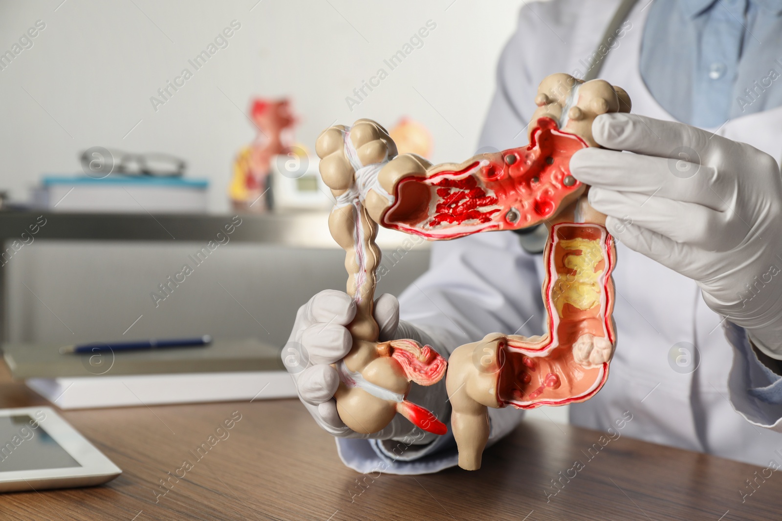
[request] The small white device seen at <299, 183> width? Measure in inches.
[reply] 3.3 in.
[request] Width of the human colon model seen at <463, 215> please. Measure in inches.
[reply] 6.3 in.
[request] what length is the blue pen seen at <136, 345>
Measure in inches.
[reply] 5.0 in.
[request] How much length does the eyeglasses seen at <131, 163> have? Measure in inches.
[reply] 5.3 in.
